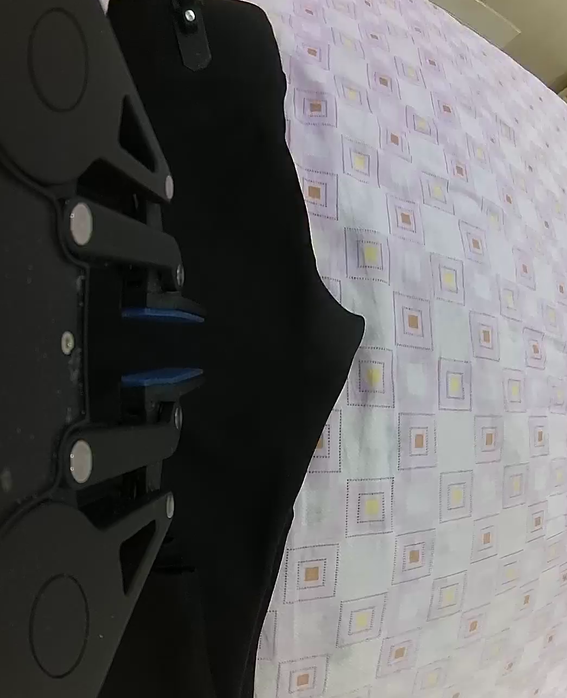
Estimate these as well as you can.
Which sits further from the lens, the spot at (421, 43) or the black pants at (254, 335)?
The spot at (421, 43).
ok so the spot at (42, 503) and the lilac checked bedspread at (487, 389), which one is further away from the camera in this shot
The lilac checked bedspread at (487, 389).
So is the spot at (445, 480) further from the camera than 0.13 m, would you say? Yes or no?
Yes.
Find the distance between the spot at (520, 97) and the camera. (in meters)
0.457 m.
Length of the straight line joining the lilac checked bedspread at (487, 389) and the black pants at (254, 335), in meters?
0.195 m.
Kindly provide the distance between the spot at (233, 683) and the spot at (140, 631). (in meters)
0.067 m.
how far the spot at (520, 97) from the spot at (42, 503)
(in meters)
0.705 m.
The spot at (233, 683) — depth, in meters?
0.174 m.
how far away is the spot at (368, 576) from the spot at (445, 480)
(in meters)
0.087 m.
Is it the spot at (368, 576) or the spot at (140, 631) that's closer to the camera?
The spot at (140, 631).
